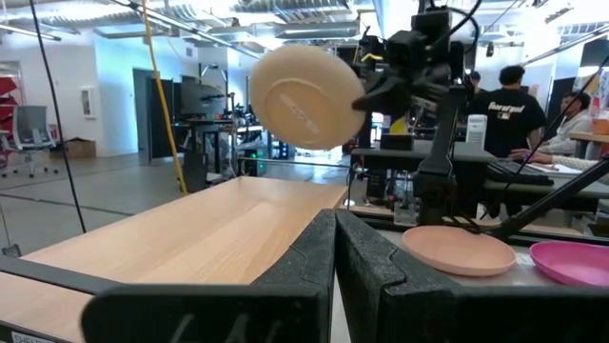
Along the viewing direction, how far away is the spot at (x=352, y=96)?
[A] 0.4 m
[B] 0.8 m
A

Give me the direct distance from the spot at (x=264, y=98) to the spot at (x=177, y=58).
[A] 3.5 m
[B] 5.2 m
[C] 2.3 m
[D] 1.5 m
B

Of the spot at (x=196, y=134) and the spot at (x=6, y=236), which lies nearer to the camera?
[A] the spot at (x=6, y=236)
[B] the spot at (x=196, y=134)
A

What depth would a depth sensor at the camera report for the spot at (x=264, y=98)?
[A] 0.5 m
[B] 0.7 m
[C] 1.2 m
A

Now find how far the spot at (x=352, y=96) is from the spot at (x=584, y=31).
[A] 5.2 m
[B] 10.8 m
A

